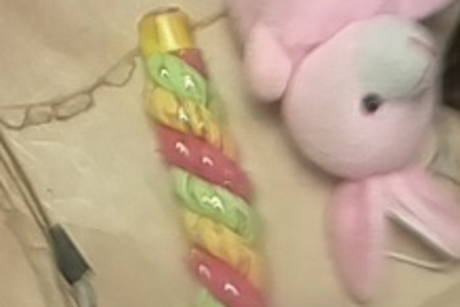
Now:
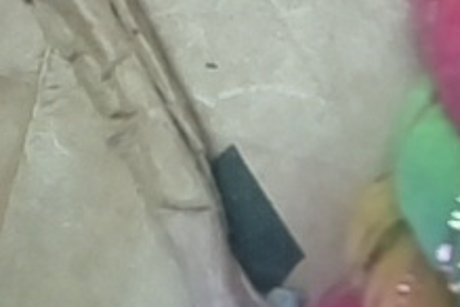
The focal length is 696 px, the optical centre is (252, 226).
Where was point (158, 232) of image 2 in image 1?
[27, 259]
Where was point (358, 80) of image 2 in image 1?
[109, 197]
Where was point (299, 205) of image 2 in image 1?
[87, 247]
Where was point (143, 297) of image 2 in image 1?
[22, 287]
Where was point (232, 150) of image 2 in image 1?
[58, 225]
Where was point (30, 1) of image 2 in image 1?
out of view
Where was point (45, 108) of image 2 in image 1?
out of view
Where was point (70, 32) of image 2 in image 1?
out of view
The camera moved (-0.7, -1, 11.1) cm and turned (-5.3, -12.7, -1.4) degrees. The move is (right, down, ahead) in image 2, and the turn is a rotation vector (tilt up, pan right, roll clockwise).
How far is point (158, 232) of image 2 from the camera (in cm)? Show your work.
Match in image 1: (27, 259)
Lens distortion: small
With the camera's turn undone = (27, 259) rotated by (5.3, 12.7, 1.4) degrees = (189, 191)
Shift in y = 191 - 232 = -41 px
Pixels from centre = 191 - 226 = -35 px
Depth = (focal length × move down - pixels from centre × move ahead) / shift = (696 × (-1) - (-35) × 11.1) / (-41) = (-696 - (-388.5)) / (-41) = -307.5 / (-41) = 7.5 cm
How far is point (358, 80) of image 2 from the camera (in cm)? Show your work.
Match in image 1: (109, 197)
Lens distortion: small
With the camera's turn undone = (109, 197) rotated by (5.3, 12.7, 1.4) degrees = (266, 131)
Shift in x = 266 - 358 = -92 px
Pixels from centre = 266 - 252 = 14 px
Depth = (focal length × move right - pixels from centre × move ahead) / shift = (696 × (-0.7) - 14 × 11.1) / (-92) = (-487.2 - 155.4) / (-92) = -642.6 / (-92) = 7.0 cm
